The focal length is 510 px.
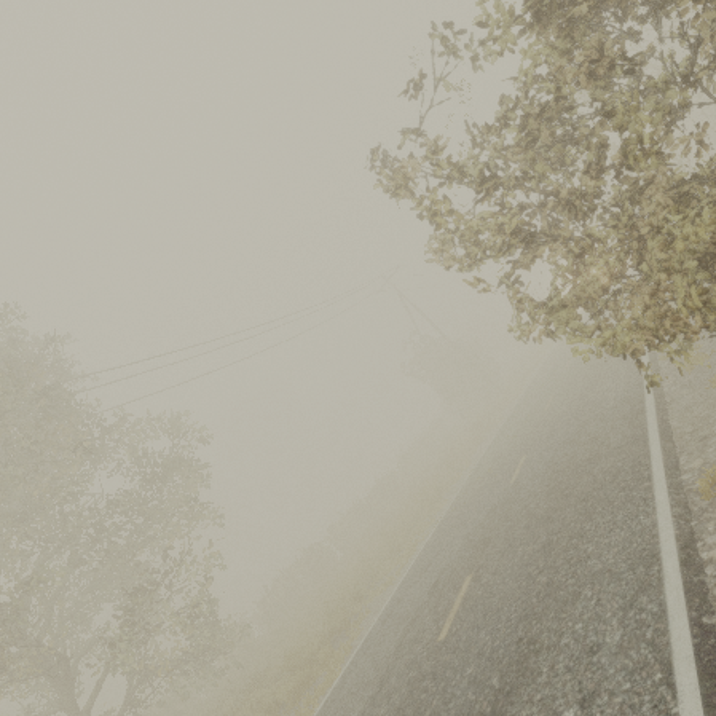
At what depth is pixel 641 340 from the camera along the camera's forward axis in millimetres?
4905

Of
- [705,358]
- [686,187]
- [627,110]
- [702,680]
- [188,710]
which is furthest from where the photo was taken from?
[188,710]

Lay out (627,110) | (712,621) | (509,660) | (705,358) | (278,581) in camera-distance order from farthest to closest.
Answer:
(278,581) > (705,358) > (509,660) > (627,110) > (712,621)

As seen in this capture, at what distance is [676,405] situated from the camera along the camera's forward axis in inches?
335

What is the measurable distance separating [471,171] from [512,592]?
5.48 metres

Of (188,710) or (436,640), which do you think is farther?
(188,710)

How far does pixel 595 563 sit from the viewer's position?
596 cm

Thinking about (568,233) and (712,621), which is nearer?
(712,621)

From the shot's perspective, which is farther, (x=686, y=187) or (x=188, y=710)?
(x=188, y=710)

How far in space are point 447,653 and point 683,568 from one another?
3.46 metres

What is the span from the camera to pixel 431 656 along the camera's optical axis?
24.0 ft

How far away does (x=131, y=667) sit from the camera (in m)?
12.9

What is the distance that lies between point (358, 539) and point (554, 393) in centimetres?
1378

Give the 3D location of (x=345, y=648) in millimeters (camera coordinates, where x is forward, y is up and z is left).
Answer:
(11619, -6224, 190)

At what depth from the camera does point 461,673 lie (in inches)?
245

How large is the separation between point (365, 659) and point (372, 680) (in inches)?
51.6

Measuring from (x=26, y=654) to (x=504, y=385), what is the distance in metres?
28.5

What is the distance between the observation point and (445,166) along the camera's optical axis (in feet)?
18.3

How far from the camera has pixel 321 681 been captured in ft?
38.3

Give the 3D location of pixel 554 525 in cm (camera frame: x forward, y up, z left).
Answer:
(778, -252, -304)

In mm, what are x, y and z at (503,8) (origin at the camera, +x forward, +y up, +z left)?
(4305, 3172, -1329)

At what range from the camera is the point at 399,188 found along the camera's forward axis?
251 inches

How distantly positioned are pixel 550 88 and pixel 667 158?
1567 millimetres
